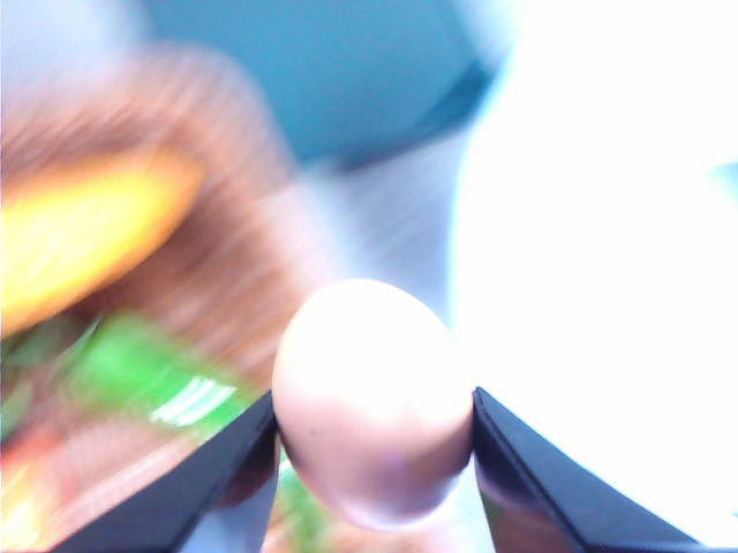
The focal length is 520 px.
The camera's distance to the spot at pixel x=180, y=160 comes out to 10.2 inches.
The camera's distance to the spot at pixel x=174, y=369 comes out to 10.1 inches.
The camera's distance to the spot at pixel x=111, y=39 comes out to 12.2 inches.
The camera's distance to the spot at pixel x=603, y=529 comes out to 2.8 inches.
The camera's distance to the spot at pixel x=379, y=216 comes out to 14.2 inches.
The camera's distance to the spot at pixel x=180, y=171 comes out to 10.3 inches.
